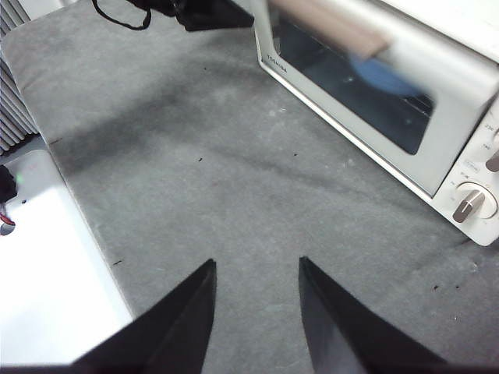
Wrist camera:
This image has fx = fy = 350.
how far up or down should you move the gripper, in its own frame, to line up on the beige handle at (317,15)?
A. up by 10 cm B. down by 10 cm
A.
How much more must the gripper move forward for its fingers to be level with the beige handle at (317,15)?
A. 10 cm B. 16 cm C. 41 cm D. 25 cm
D.
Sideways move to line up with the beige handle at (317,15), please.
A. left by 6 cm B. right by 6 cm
B.
